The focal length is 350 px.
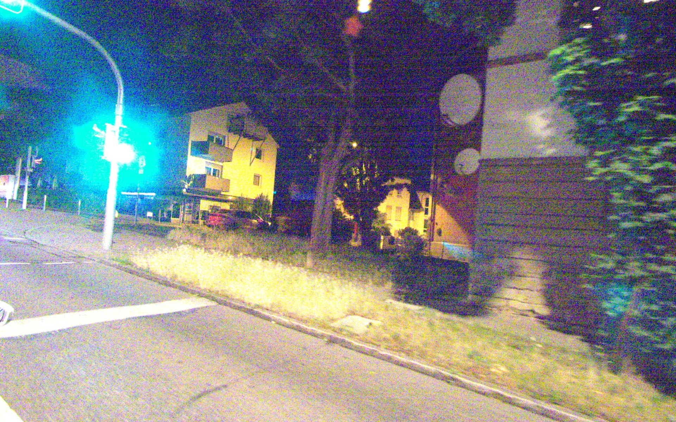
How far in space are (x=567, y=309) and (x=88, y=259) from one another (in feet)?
32.7

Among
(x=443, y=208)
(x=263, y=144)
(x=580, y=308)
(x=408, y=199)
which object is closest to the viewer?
(x=580, y=308)

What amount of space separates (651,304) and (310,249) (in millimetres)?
9081

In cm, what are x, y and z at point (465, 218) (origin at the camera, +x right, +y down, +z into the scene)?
(715, -11, 1974)

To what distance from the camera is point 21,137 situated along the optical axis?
22.9 m

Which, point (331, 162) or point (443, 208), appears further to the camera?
point (443, 208)

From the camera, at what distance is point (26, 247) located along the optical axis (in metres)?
8.48

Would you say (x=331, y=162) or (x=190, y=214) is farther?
(x=190, y=214)

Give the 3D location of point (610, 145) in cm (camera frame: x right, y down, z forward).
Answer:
(300, -80, 384)

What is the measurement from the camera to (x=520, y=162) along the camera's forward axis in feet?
22.4

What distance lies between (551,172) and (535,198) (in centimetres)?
53

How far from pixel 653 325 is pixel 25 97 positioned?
27556 mm

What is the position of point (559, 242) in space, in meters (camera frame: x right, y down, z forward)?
(4.07, 0.40, 6.42)

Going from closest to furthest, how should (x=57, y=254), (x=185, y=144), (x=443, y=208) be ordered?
1. (x=57, y=254)
2. (x=443, y=208)
3. (x=185, y=144)

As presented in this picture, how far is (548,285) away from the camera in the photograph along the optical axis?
21.1 ft

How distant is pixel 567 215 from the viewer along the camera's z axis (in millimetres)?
6406

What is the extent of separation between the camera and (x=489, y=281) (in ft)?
22.7

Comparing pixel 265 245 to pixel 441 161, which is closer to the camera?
pixel 265 245

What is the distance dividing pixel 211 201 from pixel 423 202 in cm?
2524

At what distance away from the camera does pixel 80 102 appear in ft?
76.5

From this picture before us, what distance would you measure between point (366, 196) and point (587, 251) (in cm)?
1835

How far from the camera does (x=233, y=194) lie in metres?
33.5

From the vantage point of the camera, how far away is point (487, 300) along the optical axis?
696 cm
